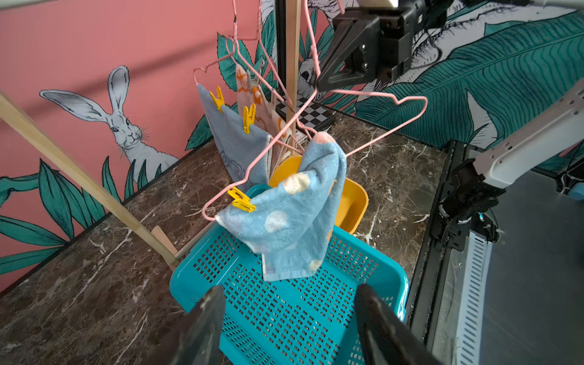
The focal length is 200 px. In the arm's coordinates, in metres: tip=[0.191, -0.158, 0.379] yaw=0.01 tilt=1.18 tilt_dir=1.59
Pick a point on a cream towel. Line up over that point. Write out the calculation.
Cream towel: pixel (253, 95)
Spot straight below the gripper: (291, 346)
Offset right in the image ≈ -0.077 m
Offset up in the image ≈ 0.407 m
Image right, in the arm's axes = (cos(yaw), sin(yaw)) = (cos(0.01), sin(0.01)) = (1.000, 0.010)
Image up, in the arm's axes = (-sin(yaw), cos(yaw)) = (-0.010, 1.000)
Move = offset right * image right + offset up * image up = -0.077 * (1.000, 0.010) + 0.407 * (-0.010, 1.000) = (-0.081, 0.406) m
New position = tip + move = (0.191, -0.158) + (-0.081, 0.406) = (0.110, 0.248) m
Distance to move = sqrt((-0.081)^2 + 0.406^2) = 0.414 m
Lined up to begin with (within 0.02 m)? 0.414 >= 0.02, so no
